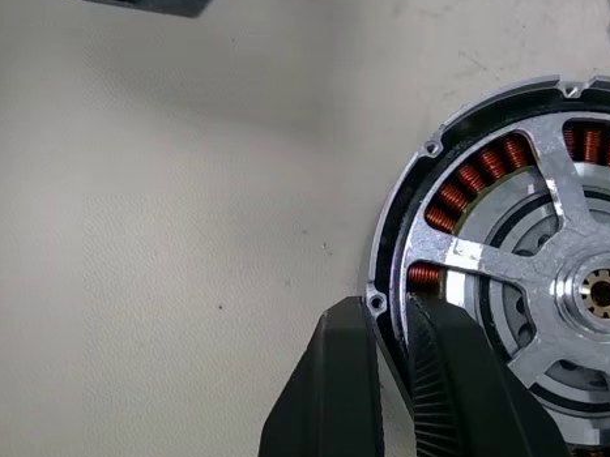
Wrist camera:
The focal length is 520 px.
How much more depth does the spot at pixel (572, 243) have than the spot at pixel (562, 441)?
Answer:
46 mm
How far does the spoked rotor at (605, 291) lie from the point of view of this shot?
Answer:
104 mm
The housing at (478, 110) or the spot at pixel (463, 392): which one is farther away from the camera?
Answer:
The housing at (478, 110)
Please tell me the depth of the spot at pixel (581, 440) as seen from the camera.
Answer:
101 mm
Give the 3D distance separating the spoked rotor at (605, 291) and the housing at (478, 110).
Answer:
48 mm
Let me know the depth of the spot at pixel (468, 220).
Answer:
113 mm
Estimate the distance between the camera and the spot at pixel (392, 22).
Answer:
144 mm
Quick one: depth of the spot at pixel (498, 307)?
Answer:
107 mm
